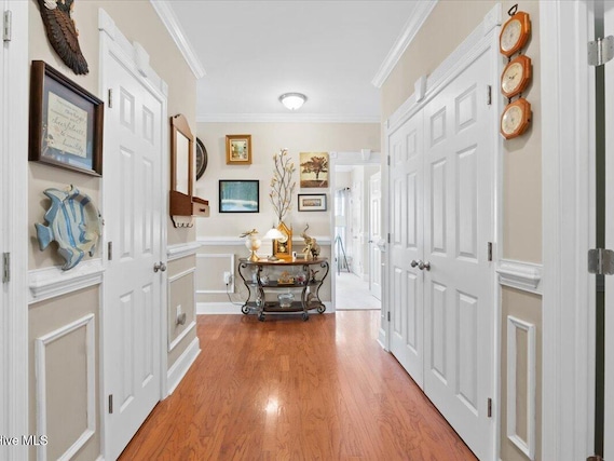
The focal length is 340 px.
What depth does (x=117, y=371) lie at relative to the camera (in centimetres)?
158

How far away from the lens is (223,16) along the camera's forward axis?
2.34 metres

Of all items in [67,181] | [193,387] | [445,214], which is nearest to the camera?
[67,181]

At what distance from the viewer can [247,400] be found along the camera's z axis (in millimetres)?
2171

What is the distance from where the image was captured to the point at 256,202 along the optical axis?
436cm

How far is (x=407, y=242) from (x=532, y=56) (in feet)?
4.83

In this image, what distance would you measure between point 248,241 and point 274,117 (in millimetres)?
1636

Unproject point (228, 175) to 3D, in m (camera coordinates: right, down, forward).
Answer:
(-1.03, -0.72, 4.35)

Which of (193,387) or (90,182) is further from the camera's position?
(193,387)

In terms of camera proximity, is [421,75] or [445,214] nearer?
[445,214]

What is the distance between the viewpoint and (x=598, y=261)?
1.20 m

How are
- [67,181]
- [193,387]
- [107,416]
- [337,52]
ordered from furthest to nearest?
[337,52]
[193,387]
[107,416]
[67,181]

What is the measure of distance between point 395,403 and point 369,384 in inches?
10.6

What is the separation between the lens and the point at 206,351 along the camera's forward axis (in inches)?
119

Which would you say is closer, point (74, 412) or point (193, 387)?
point (74, 412)

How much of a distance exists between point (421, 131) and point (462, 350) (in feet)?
4.59

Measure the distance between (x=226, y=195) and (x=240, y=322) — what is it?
1.60 meters

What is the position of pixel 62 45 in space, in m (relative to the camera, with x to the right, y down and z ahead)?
(-0.87, -0.66, 1.17)

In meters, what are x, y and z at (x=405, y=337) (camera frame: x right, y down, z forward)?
(0.76, 0.84, 2.67)

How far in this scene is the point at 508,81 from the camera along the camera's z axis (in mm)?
1427

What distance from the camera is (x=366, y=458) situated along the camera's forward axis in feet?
5.38

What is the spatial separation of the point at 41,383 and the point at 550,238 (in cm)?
182

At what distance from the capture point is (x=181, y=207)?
238 centimetres
